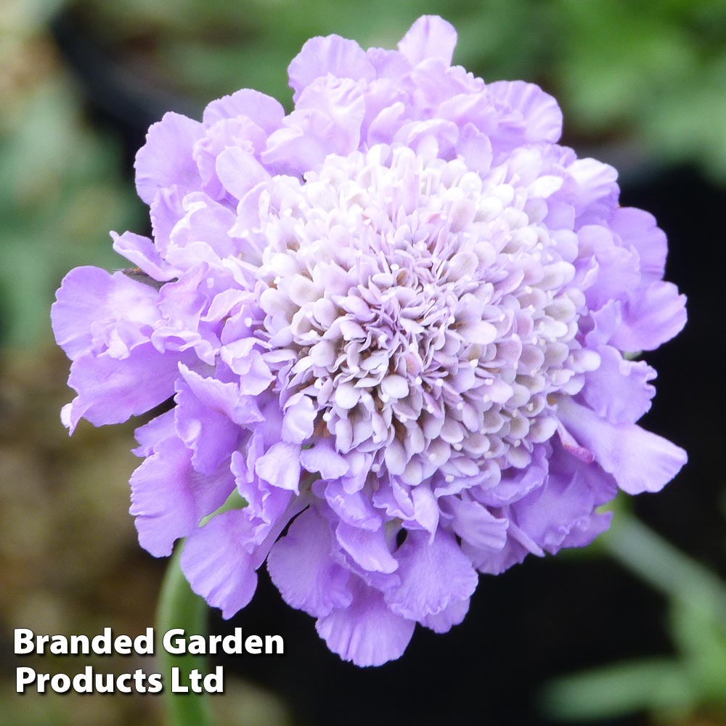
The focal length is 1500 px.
Question: For a two-finger grasp, how wide is the pale central florets, in mm? Use a full sentence.
Answer: The real-world width of the pale central florets is close to 30 millimeters.

Question: please estimate depth for the frilly petal at pixel (x=624, y=449)
Use mm. Use a full sentence.
Answer: The z-distance from the camera to the frilly petal at pixel (x=624, y=449) is 129 millimeters.

Question: Checking: how far is the pale central florets from my camera right now, in mm? Use a full sentence.
Answer: The picture puts the pale central florets at a depth of 126 millimeters.

